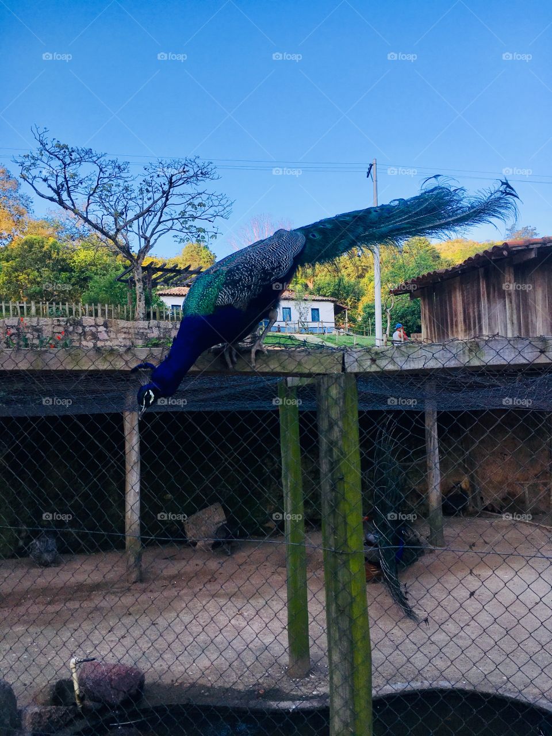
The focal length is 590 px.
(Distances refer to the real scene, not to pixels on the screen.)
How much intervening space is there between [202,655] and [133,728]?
3.51 feet

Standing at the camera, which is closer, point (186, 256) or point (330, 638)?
point (330, 638)

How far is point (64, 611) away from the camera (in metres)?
5.34

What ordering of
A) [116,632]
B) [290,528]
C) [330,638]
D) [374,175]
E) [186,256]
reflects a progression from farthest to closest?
1. [186,256]
2. [374,175]
3. [116,632]
4. [290,528]
5. [330,638]

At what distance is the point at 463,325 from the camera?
31.1 feet

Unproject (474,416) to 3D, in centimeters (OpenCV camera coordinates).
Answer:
(305, 74, 902)

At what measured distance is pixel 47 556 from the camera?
6691mm

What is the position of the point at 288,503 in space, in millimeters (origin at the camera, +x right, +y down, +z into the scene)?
(82, 863, 3738)

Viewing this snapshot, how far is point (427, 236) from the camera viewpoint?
314 centimetres

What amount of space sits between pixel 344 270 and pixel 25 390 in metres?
2.17

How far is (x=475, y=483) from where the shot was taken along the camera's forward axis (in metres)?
8.88

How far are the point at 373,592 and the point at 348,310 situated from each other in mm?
20901

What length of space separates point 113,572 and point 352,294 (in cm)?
2104

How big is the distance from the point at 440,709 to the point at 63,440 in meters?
5.60

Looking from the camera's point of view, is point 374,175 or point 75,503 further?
point 374,175

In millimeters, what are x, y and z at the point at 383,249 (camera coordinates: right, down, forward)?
(602, -663, 3275)

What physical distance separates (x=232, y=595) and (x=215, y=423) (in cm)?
324

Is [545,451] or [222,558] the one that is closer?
[222,558]

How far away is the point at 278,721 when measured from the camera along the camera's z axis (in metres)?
3.19

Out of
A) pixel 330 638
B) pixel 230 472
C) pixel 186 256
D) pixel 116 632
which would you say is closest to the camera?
pixel 330 638

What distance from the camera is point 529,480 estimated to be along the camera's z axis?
334 inches

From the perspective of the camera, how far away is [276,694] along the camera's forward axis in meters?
3.49

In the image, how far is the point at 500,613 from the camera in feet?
16.8
